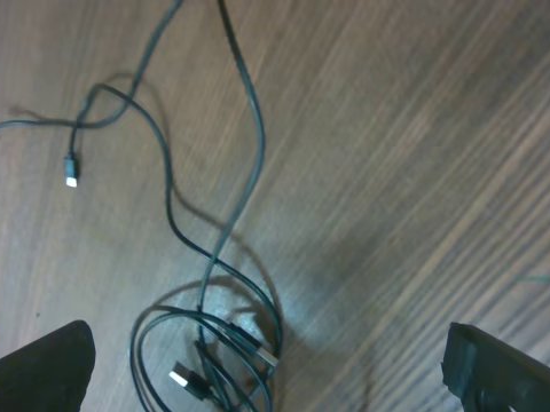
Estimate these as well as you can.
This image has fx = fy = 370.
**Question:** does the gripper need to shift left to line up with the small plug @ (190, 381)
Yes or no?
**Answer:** yes

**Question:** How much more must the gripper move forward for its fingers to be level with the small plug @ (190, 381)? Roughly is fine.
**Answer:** 10 centimetres

